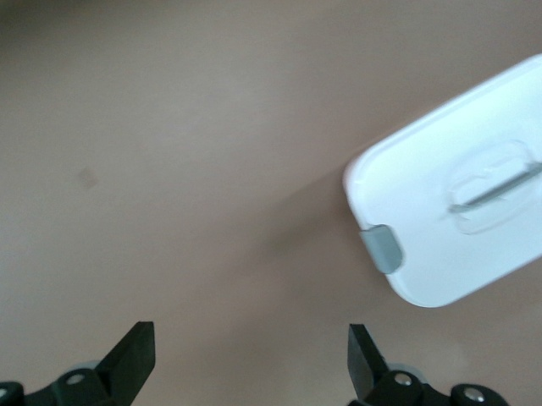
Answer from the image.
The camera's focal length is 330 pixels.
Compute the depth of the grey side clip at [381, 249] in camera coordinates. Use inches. Looks like 16.2 in.
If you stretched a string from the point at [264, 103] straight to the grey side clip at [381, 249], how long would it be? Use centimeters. Approximately 27.8 cm.
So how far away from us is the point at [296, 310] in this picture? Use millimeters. 579 mm or so.
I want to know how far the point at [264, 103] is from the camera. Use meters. 0.508 m from the camera.
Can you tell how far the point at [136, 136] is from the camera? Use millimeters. Its depth is about 506 mm.
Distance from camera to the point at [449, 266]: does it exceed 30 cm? yes
